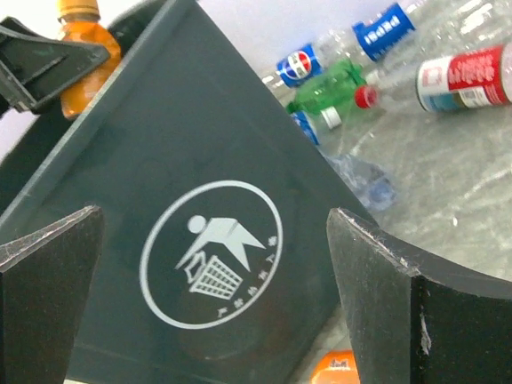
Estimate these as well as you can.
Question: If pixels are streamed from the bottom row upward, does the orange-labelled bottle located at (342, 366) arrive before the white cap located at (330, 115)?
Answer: yes

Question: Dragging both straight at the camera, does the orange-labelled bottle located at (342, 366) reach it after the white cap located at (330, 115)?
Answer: no

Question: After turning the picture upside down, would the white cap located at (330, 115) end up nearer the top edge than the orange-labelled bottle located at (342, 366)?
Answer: no

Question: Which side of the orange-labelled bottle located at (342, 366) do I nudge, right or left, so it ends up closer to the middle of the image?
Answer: right

